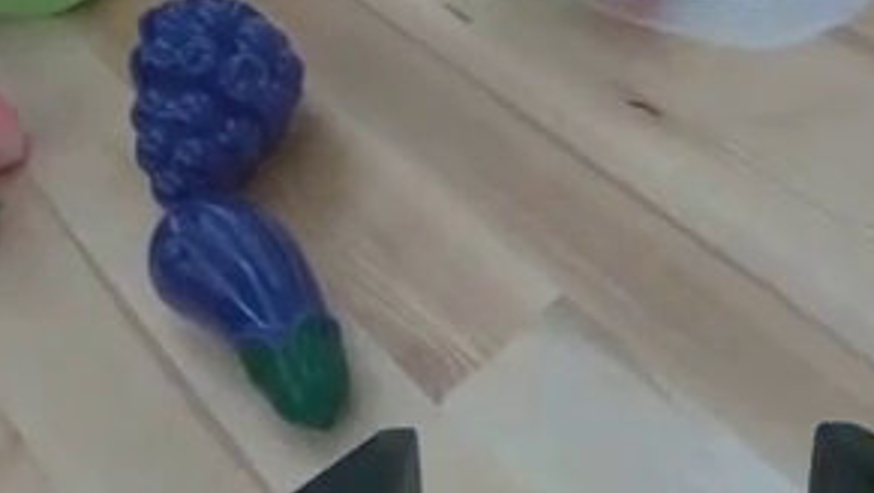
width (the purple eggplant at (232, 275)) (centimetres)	3
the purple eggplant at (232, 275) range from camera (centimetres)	25
